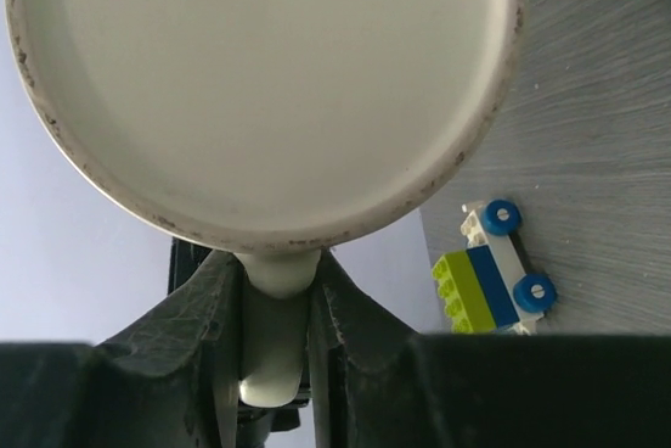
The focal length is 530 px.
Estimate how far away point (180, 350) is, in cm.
7.6
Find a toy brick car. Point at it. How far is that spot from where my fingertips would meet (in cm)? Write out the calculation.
Where the fingertips would meet: at (277, 256), depth: about 14.9 cm
Toy brick car: at (500, 296), depth: about 39.7 cm
Forward = object depth - fingertip depth = 39.7 - 14.9 = 24.8 cm
Right of the fingertips: about 16.4 cm
Down from the fingertips: about 6.1 cm
Total distance = sqrt(forward^2 + right^2 + down^2) = sqrt(24.8^2 + 16.4^2 + 6.1^2) = 30.4 cm
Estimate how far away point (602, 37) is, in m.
0.286
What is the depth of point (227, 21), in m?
0.097
